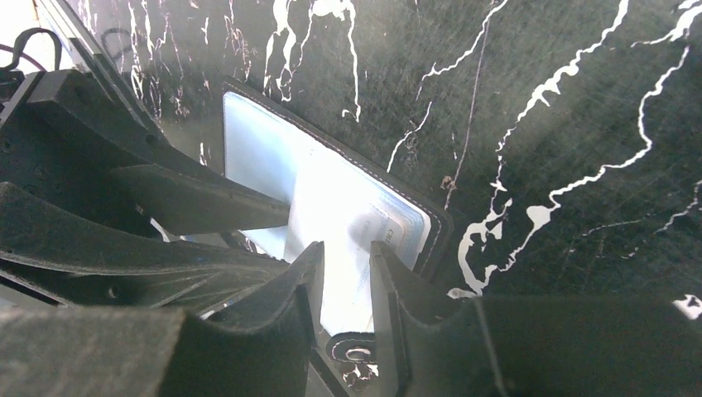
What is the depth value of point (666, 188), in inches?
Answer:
3.4 inches
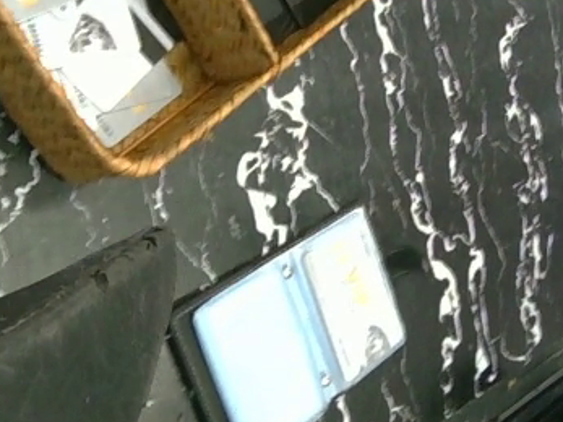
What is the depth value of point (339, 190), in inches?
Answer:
17.8 inches
